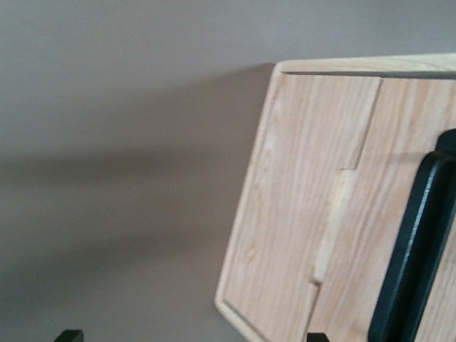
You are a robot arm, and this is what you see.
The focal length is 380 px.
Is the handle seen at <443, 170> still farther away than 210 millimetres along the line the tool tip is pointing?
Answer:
no
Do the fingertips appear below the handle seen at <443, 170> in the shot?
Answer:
yes
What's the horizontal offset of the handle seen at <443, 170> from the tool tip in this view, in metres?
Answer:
right 0.179
